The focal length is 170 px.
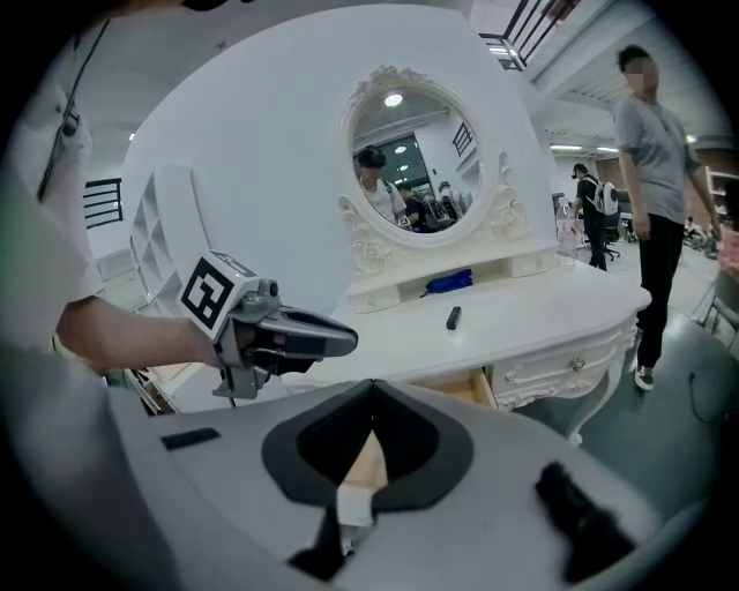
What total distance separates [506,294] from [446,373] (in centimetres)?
29.9

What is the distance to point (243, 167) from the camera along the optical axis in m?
0.619

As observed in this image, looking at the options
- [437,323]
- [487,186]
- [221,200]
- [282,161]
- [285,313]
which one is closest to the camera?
[285,313]

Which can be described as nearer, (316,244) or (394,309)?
(394,309)

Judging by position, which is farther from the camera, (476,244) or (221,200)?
(221,200)

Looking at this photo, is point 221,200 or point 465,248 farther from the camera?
point 221,200

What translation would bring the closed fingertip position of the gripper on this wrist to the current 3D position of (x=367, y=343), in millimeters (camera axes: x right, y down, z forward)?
(-7, 69, 326)

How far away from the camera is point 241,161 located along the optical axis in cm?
60.5

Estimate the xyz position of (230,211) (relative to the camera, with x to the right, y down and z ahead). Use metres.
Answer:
(-0.752, -0.441, 0.714)

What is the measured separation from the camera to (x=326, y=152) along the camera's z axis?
55.3 cm

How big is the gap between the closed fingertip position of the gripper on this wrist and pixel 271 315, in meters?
0.125

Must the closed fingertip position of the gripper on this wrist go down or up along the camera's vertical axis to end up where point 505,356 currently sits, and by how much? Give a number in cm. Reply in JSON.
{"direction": "down", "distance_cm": 5.5}

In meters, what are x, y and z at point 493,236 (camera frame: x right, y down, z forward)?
(0.432, -0.213, 0.535)

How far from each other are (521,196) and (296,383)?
913 millimetres

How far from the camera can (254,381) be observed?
0.155m

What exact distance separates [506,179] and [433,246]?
36.3 centimetres

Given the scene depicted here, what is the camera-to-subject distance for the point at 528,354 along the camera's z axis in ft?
0.852

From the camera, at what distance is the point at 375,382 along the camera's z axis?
104mm

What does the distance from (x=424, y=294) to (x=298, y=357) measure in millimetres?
502

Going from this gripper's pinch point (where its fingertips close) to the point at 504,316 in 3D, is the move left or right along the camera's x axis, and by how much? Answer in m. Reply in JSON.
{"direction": "right", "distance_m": 0.301}

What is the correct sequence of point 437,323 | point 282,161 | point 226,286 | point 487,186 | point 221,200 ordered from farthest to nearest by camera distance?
point 221,200 > point 282,161 > point 487,186 > point 437,323 > point 226,286

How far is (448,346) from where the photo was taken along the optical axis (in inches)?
12.73

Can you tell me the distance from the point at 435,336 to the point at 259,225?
34.60 inches

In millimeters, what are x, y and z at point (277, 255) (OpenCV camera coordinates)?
(-453, -189, 756)

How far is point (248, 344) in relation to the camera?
14.6cm

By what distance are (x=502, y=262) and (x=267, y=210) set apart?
0.988m

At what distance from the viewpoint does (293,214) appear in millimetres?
670
